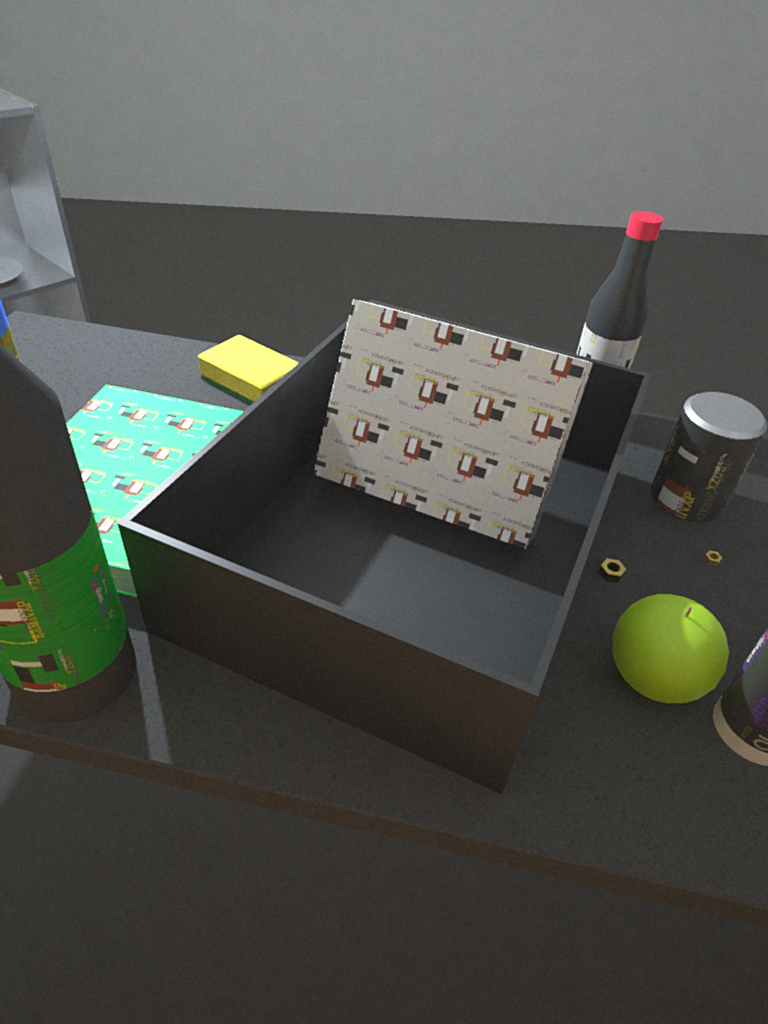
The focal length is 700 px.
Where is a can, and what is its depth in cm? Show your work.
Position in the image: (707, 456)
Opposite edges: (675, 516), (735, 396)
Size in the image = sqrt((735 - 675)^2 + (516 - 396)^2) = 134 px
Real size ≈ 12.6 cm
Distance from the camera = focal length * real size / size in the image = 700 * 12.6 / 134 = 65.8 cm
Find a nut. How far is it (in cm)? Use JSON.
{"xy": [613, 567], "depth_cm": 64.1}
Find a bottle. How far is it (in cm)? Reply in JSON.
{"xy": [622, 297], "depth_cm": 70.6}
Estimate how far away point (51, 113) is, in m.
3.318
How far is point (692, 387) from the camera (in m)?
2.551
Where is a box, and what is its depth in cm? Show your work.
Position in the image: (449, 420)
Opposite edges: (332, 393), (561, 456)
Size in the image = sqrt((561 - 332)^2 + (456 - 393)^2) = 238 px
Real size ≈ 21.4 cm
Distance from the camera = focal length * real size / size in the image = 700 * 21.4 / 238 = 62.9 cm
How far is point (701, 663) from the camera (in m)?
0.493
